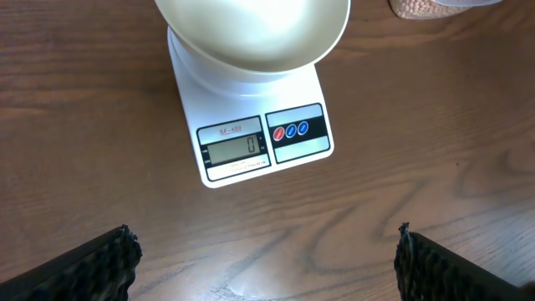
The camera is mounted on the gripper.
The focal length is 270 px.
Prompt: Would the hand remain short of the white scale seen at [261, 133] following a 400 millimetres forward move along its axis? Return a boolean.
Response: false

Prompt: Determine whether the gripper is lined up with the white scale to a tolerance of 50 millimetres. Return a boolean.
Response: true

